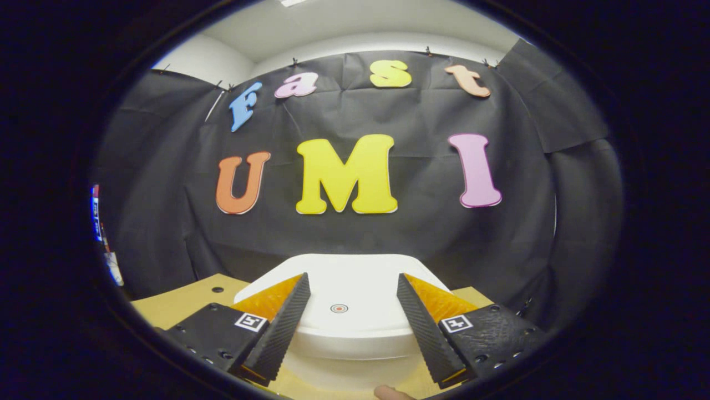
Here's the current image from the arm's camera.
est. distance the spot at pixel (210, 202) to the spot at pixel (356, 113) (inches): 31.5
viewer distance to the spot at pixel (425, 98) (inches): 22.3
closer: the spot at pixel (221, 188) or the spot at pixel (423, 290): spot at pixel (423, 290)
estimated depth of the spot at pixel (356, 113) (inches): 23.7
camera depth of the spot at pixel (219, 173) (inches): 25.4
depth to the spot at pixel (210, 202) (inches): 24.7
